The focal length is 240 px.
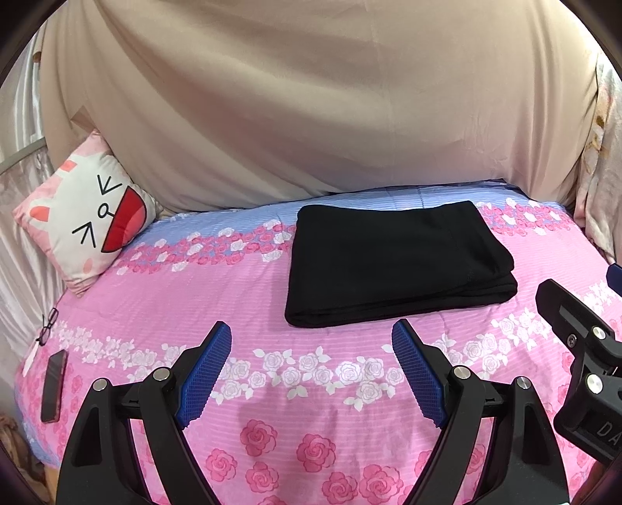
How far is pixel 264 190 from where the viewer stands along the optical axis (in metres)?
0.531

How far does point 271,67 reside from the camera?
0.966ft

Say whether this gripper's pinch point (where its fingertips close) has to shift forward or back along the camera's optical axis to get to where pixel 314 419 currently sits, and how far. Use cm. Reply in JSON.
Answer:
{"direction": "forward", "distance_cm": 6.7}

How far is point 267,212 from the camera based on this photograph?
0.551m

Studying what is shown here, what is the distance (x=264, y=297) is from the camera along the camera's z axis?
339 millimetres

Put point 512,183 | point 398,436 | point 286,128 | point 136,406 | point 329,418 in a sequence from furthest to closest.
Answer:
point 512,183 > point 286,128 > point 329,418 > point 398,436 > point 136,406

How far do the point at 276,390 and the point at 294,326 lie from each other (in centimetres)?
8.7

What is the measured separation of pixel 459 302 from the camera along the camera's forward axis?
261 mm

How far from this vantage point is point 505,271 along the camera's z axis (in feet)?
0.796

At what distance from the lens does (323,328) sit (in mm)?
285

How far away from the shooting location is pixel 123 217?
49.1 centimetres

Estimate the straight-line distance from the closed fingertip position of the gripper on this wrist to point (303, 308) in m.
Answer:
0.141

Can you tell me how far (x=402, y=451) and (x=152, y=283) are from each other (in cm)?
48.6

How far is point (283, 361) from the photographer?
0.836 feet

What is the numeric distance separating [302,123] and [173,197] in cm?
41.5

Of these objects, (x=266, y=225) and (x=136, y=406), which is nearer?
(x=136, y=406)

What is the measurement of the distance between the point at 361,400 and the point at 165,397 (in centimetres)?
20.0

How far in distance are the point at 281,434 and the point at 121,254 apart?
0.649 meters

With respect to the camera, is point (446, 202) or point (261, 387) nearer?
point (261, 387)

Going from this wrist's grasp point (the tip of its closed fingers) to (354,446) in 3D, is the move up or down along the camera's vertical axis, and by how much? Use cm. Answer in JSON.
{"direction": "down", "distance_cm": 13.4}

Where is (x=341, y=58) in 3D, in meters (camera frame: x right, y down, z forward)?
(0.043, -0.322, 0.278)

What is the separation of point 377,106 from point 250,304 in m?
0.381

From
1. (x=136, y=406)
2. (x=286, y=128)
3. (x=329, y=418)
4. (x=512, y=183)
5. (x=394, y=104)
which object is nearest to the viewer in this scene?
(x=136, y=406)

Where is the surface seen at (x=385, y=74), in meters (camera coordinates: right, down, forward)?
(0.118, -0.307, 0.293)

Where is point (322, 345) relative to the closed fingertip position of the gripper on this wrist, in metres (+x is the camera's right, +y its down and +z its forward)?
(0.011, 0.062, 0.135)

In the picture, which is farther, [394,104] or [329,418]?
[394,104]

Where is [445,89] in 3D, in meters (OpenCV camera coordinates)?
(0.234, -0.306, 0.297)
